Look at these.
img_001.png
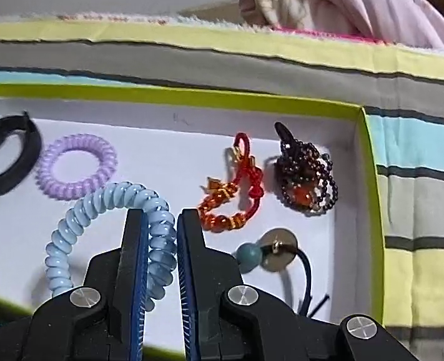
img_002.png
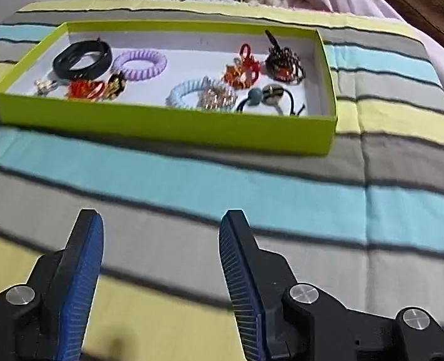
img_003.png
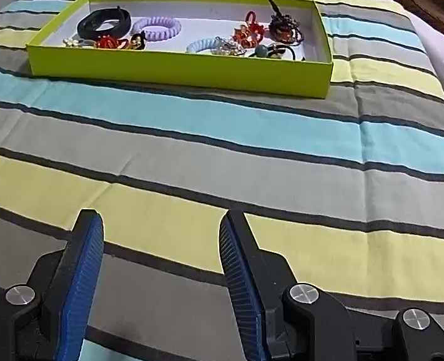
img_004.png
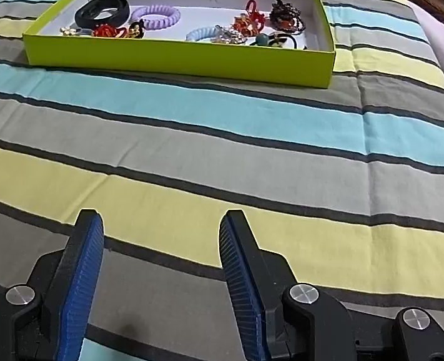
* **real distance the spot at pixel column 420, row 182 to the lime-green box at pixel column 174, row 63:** 21 cm
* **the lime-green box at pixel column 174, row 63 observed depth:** 30 cm
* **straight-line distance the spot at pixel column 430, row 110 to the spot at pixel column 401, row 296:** 17 cm
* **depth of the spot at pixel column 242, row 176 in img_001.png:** 22 cm
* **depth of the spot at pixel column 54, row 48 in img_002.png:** 36 cm
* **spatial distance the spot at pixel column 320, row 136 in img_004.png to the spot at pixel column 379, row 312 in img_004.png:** 13 cm
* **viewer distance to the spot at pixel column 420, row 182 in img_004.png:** 24 cm
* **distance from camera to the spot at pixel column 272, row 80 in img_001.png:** 29 cm
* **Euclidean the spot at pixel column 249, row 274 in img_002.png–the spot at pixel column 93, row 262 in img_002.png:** 4 cm
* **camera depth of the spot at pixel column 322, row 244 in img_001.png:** 20 cm
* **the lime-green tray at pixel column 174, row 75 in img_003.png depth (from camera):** 31 cm
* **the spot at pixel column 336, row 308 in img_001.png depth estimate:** 17 cm
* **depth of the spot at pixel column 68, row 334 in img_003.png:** 7 cm
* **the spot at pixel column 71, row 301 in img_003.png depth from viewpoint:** 8 cm
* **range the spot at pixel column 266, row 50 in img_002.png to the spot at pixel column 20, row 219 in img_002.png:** 28 cm
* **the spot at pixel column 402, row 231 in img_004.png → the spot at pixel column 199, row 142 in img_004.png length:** 14 cm
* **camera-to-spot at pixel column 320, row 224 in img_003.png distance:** 23 cm
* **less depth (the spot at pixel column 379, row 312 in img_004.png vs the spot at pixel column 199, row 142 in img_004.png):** the spot at pixel column 379, row 312 in img_004.png
